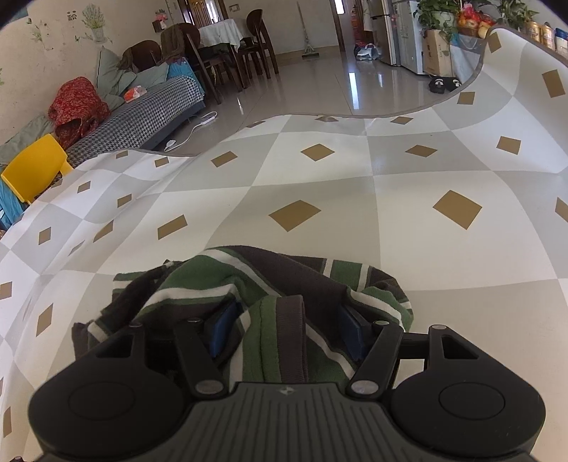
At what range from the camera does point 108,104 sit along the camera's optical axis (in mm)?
1303

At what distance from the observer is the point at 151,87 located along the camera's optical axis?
1.485 m

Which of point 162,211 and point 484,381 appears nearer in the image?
point 484,381

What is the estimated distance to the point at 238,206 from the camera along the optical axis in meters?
0.337

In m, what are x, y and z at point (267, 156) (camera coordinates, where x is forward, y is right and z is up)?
(0.439, -0.032, 0.157)

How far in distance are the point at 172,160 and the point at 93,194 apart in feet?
0.863

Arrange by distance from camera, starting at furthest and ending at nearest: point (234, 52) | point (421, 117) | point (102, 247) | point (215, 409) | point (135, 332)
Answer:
point (234, 52) → point (421, 117) → point (102, 247) → point (135, 332) → point (215, 409)

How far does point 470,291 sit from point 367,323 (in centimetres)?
13.0

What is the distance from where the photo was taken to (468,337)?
14.5 centimetres

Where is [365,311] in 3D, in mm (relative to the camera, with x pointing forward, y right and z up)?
(114, 36, -29)

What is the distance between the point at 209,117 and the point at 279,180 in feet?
5.385

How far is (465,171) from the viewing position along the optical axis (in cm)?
28.3

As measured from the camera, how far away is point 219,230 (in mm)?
292

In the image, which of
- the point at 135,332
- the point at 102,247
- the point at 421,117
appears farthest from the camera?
the point at 421,117

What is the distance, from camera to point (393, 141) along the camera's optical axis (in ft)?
1.396

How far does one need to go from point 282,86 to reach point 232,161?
208.8 cm

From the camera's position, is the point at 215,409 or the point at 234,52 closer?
the point at 215,409

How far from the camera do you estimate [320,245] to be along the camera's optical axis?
0.779 feet

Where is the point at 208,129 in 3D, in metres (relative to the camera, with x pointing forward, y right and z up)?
(1.519, -0.488, 0.745)

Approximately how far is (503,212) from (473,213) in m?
0.040

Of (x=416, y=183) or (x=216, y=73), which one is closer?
(x=416, y=183)

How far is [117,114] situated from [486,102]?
62.05 inches

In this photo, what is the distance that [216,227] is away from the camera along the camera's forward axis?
0.299 m
